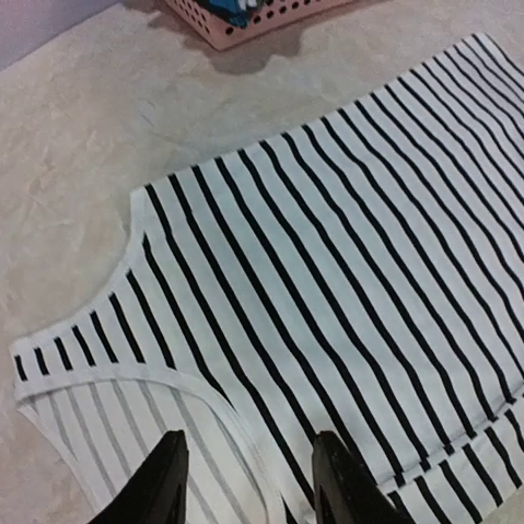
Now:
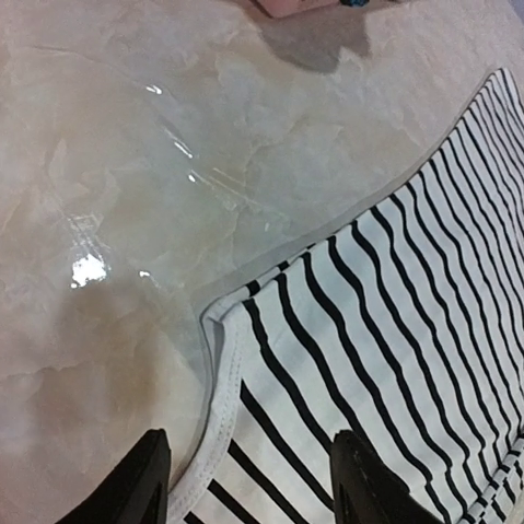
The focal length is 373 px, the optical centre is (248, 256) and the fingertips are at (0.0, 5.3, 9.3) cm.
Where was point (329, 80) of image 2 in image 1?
[255, 76]
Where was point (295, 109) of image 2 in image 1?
[222, 97]
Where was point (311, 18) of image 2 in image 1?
[253, 43]
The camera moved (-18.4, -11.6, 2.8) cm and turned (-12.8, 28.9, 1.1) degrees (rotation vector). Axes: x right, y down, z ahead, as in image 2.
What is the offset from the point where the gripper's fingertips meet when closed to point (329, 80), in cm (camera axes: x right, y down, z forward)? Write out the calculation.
Match in image 1: (255, 76)
Lens distortion: noticeable, but triangulation still works here
Without the rotation = (255, 76) rotated by (12.8, -28.9, -1.1) degrees = (27, -79)
Parallax in x = 27 - 329 = -302 px
Pixels from centre = 27 - 248 = -221 px
Depth = (focal length * move right - pixels from centre * move ahead) / parallax = (373 * (-18.4) - (-221) * 2.8) / (-302) = (-6863.2 - (-618.8)) / (-302) = -6244.4 / (-302) = 20.7 cm
Right of the camera ≈ 4.9 cm
Down from the camera ≈ -10.8 cm
Offset = (right, down, depth) - fingertips = (4.9, -10.8, 20.7) - (0.0, 5.3, 9.3) = (4.9, -16.1, 11.4) cm
Would the fingertips close on that exact spot? no
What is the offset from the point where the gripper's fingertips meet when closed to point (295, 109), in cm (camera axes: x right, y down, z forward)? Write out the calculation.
Match in image 1: (222, 97)
Lens distortion: noticeable, but triangulation still works here
Without the rotation = (222, 97) rotated by (12.8, -28.9, -1.1) degrees = (-23, -62)
Parallax in x = -23 - 295 = -318 px
Pixels from centre = -23 - 248 = -271 px
Depth = (focal length * move right - pixels from centre * move ahead) / parallax = (373 * (-18.4) - (-271) * 2.8) / (-318) = (-6863.2 - (-758.8)) / (-318) = -6104.4 / (-318) = 19.2 cm
Right of the camera ≈ 2.6 cm
Down from the camera ≈ -8.0 cm
Offset = (right, down, depth) - fingertips = (2.6, -8.0, 19.2) - (0.0, 5.3, 9.3) = (2.6, -13.3, 9.9) cm
Would the fingertips close on that exact spot? no
